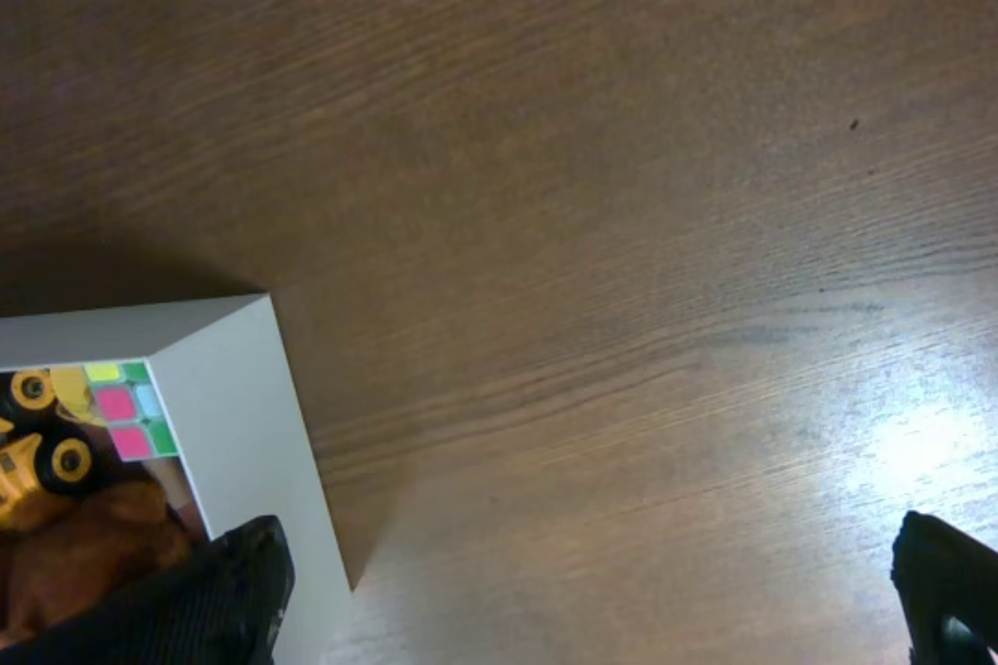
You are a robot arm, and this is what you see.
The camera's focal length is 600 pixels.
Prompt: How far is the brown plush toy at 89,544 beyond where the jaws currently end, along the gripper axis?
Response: 14.7 cm

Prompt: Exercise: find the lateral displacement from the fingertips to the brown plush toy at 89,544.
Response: 23.9 cm to the left

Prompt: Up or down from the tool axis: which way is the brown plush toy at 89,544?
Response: down

